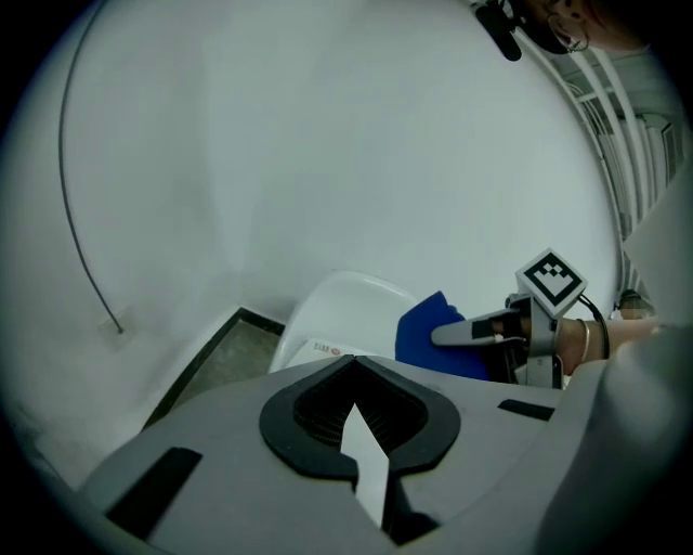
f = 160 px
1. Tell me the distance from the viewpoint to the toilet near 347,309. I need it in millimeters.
426 mm.
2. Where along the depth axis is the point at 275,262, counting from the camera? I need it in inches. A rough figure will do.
28 in.
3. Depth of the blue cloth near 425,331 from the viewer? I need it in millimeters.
202 mm.
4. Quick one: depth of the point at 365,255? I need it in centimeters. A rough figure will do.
71 cm.
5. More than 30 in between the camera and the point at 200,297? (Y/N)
N.
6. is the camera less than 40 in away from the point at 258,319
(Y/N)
Y.
